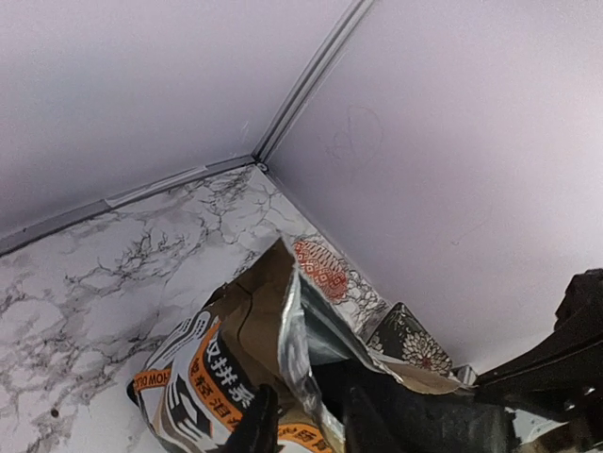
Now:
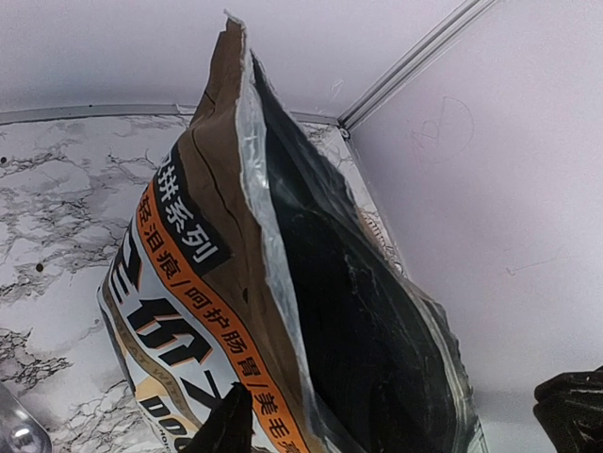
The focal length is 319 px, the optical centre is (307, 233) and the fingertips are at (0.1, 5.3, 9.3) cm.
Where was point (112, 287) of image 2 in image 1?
[181, 431]
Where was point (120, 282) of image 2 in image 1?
[190, 430]
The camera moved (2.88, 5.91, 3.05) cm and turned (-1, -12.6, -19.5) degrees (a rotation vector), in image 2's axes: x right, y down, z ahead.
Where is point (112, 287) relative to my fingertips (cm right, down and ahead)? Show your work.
Same point in image 1: (181, 431)
Lens distortion: too large to triangulate
Depth by eye ~ 15.1 cm
Right of the camera ~ -10.7 cm
Down from the camera ~ 3.0 cm
From the fingertips = (right, down, depth) - fingertips = (-10.7, 3.0, 15.1) - (0.1, 5.3, 9.3) = (-10.8, -2.3, 5.8) cm
Is that point where the fingertips would close? no
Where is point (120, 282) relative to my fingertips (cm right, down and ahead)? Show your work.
Same point in image 1: (190, 430)
Lens distortion: too large to triangulate
Depth by eye ~ 14.4 cm
Right of the camera ~ -9.7 cm
Down from the camera ~ 2.6 cm
From the fingertips = (right, down, depth) - fingertips = (-9.7, 2.6, 14.4) - (0.1, 5.3, 9.3) = (-9.8, -2.7, 5.1) cm
Is that point where the fingertips would close? no
